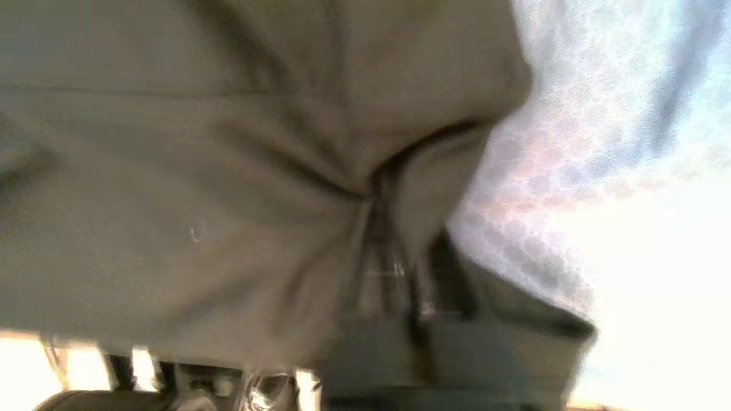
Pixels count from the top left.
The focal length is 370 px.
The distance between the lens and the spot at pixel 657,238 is 10.7 cm.
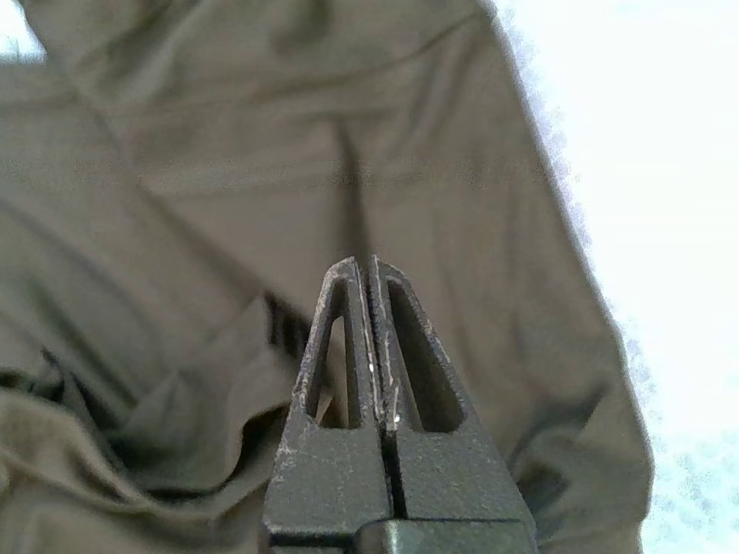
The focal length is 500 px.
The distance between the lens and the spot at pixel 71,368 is 20.7 cm.
